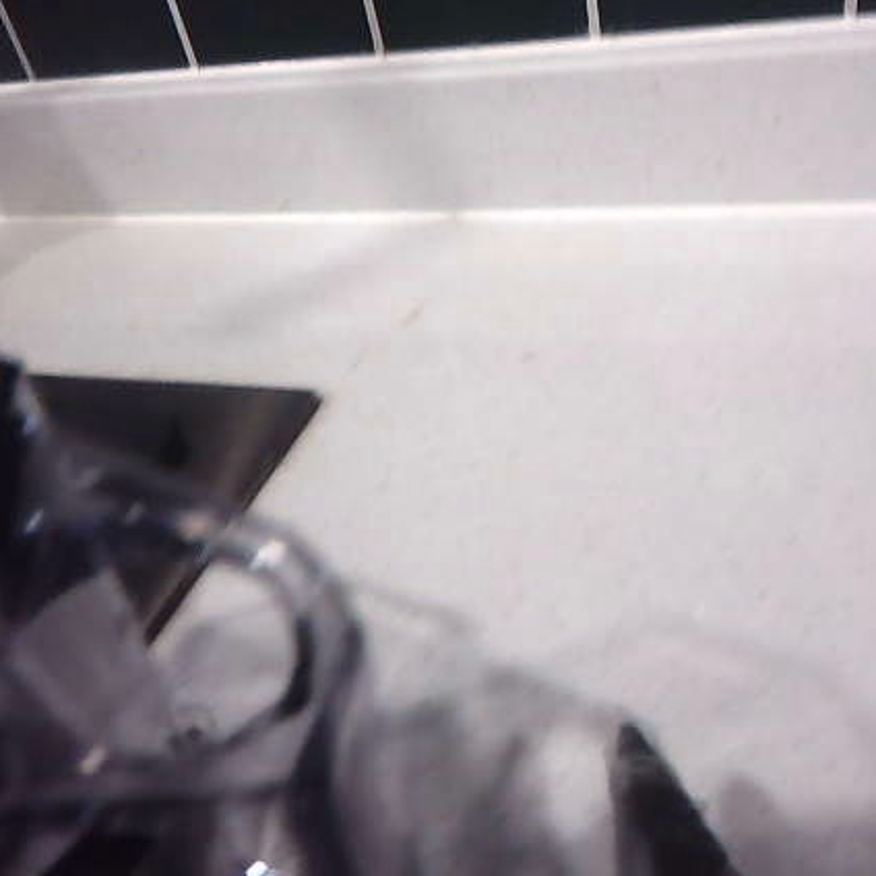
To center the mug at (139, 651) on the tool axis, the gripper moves 7cm left and 7cm down.
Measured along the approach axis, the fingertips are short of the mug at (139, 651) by 7cm.
